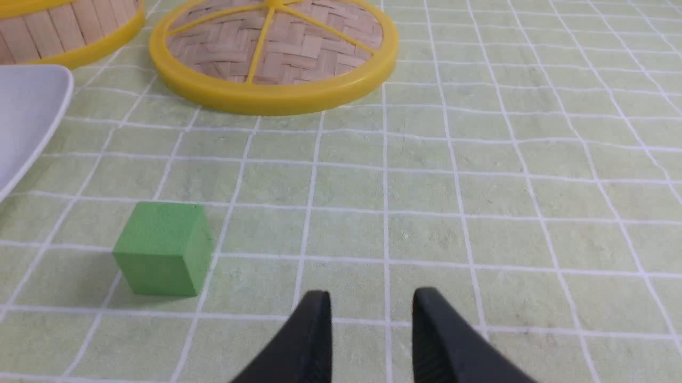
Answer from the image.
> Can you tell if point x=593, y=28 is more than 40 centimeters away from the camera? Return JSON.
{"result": true}
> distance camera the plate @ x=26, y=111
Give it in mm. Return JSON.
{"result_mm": 357}
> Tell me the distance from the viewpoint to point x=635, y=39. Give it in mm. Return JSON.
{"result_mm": 508}
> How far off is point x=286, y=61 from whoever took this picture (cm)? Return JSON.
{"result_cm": 39.5}
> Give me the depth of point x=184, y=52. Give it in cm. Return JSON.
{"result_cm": 40.8}
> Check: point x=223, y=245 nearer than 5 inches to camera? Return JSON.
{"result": false}
